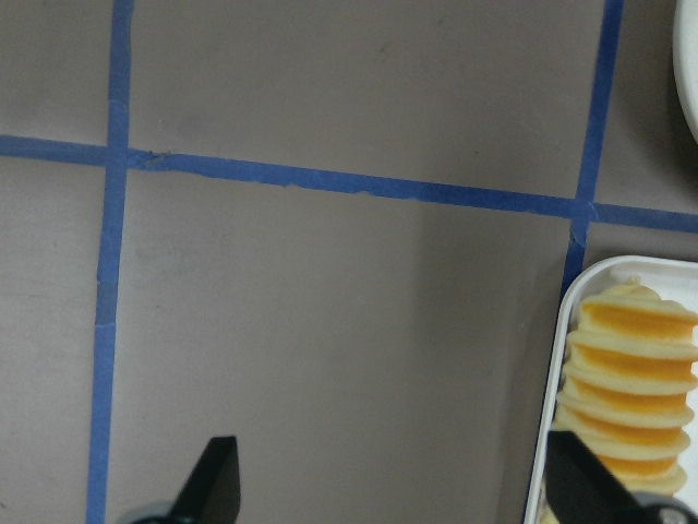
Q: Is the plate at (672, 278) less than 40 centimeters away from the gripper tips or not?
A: Yes
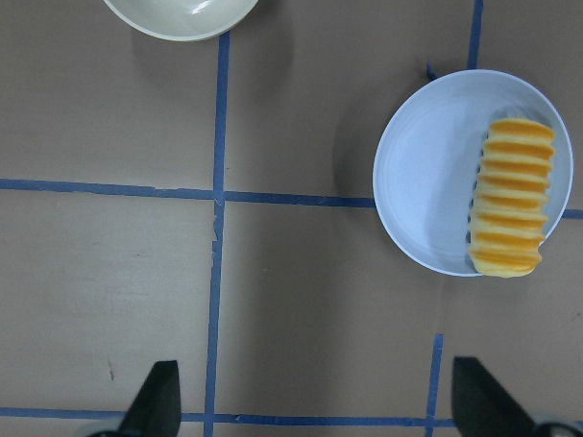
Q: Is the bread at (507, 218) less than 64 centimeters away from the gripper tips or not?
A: Yes
